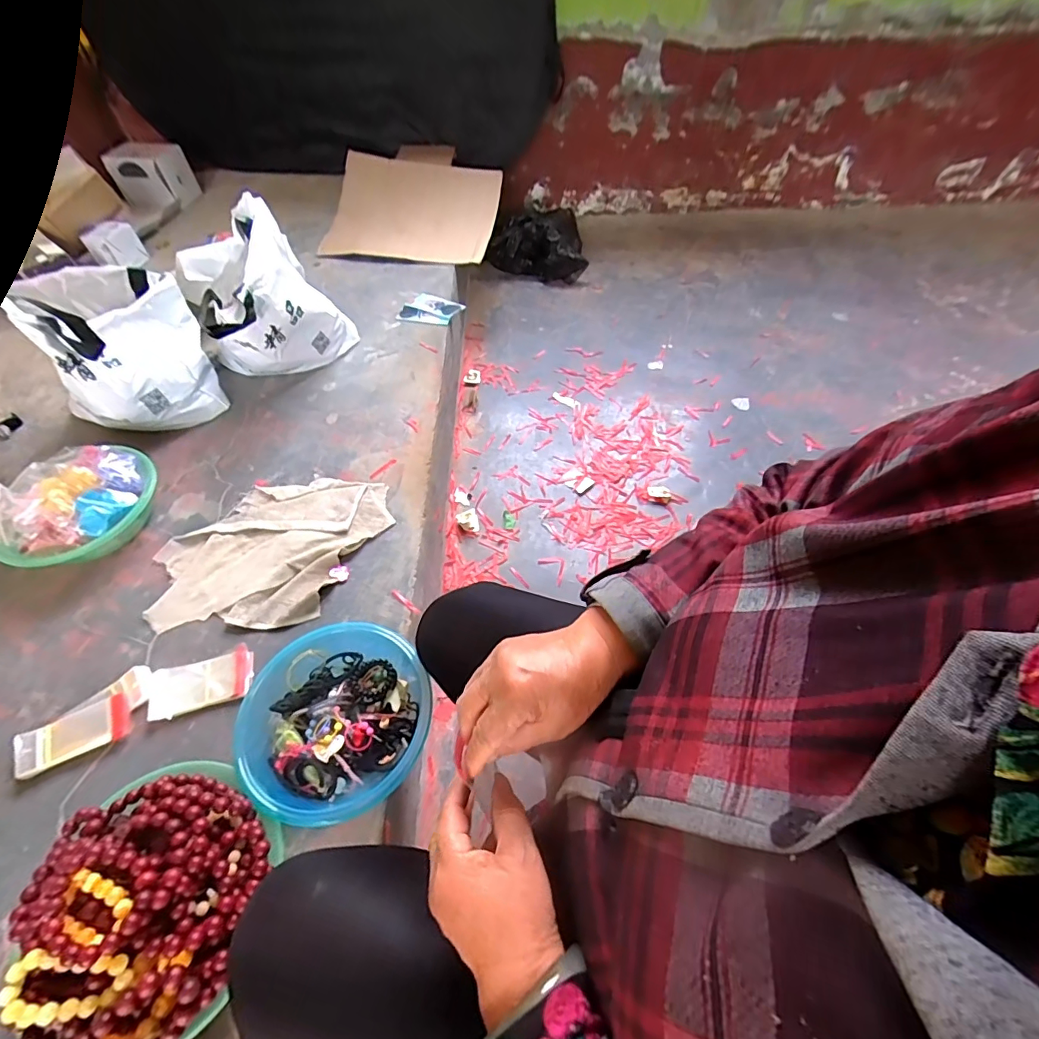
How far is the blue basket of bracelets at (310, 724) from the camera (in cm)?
59.2
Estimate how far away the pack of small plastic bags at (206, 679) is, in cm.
65.5
